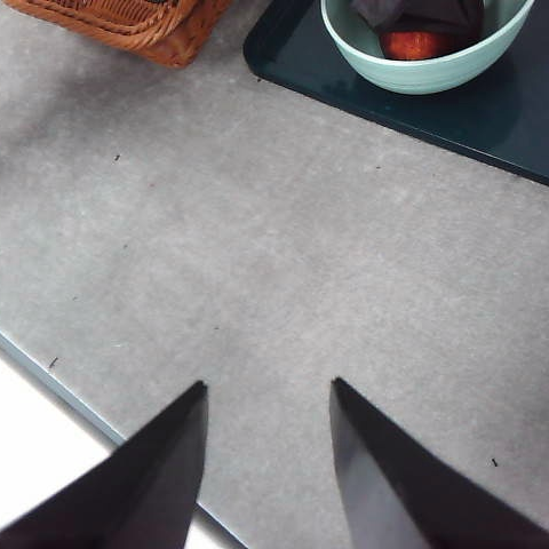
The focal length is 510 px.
which direction should the robot hand go, and how much, to face the basket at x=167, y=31 straight on Translate 66 millimeters to the left and 97 millimeters up.
which direction should the robot hand go, and how much, to face the dark tray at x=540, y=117 straight on Translate 159 millimeters to the right and 48 millimeters up.
which direction should the robot hand go, and how much, to face the bowl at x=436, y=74 straight on Translate 90 millimeters to the right and 71 millimeters up.
How far ahead of your fingertips is the bowl, counting only the way the gripper faces? Close to 193 millimeters.
How far away along the pointing direction is the dark tray from the gripper fingertips? Close to 210 millimeters.
